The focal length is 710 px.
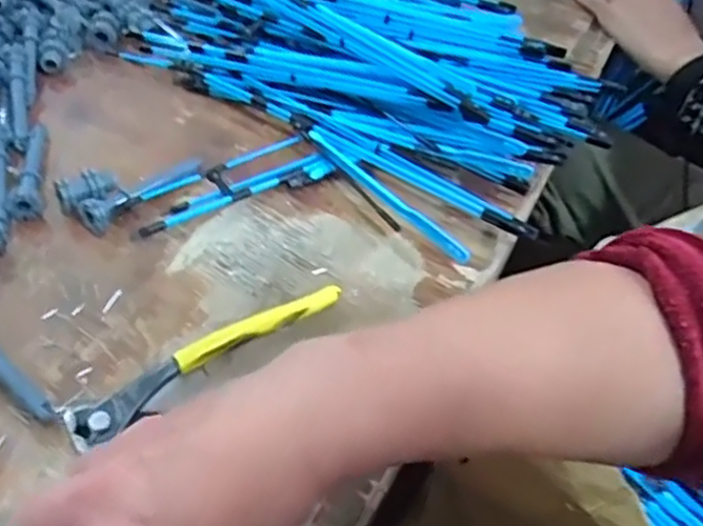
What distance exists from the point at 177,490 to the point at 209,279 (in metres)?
0.190

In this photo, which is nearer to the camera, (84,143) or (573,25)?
(84,143)

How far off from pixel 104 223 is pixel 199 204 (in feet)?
0.205

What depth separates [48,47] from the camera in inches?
21.33

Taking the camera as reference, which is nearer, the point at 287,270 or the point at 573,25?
the point at 287,270

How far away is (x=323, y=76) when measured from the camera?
1.722 feet

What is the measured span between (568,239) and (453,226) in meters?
0.314

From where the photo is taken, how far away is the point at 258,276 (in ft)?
1.403

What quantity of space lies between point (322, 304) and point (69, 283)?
0.147 metres

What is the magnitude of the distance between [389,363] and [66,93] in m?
0.409

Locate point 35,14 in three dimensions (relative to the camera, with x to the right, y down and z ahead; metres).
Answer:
(-0.266, -0.210, 0.562)

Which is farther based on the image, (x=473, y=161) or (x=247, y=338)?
(x=473, y=161)

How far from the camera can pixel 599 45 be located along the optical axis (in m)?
0.694

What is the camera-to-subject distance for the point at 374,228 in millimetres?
466

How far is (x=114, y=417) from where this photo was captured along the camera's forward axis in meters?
0.328

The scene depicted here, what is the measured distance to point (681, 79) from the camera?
666mm

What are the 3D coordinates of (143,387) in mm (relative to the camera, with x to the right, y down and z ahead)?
(-103, 61, 344)

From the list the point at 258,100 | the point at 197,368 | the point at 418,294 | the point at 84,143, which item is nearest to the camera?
the point at 197,368

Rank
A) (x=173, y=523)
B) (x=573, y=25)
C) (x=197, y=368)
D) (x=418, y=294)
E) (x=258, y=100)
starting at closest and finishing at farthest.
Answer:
(x=173, y=523), (x=197, y=368), (x=418, y=294), (x=258, y=100), (x=573, y=25)

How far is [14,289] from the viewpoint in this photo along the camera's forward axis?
0.386 meters

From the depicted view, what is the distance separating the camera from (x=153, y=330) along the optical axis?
0.384m

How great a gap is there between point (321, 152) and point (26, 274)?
212 millimetres

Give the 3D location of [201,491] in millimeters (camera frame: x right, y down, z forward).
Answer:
(-51, 77, 239)
